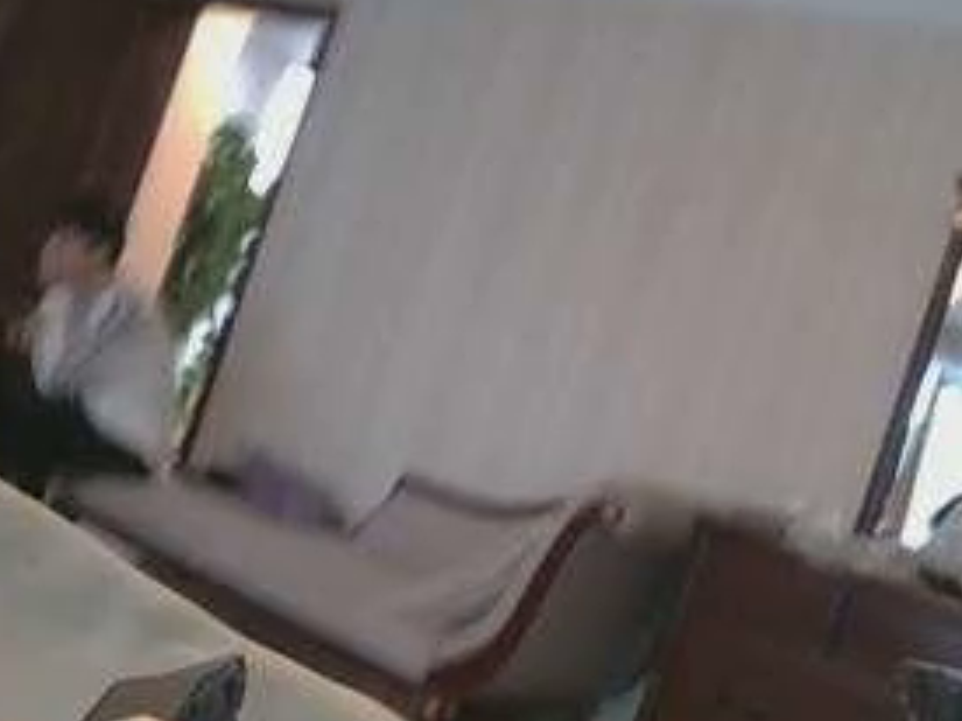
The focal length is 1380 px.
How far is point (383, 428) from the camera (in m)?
4.437
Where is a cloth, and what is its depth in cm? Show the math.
Pixel: (106, 358)
Opposite edges: (36, 372), (173, 372)
Apparent size = 173 - 36 = 137 px
Actual size: about 38.0 cm
Depth = focal length * actual size / apparent size = 1380 * 38.0 / 137 = 382.8 cm
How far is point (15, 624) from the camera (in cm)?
33.1
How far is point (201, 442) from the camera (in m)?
4.853
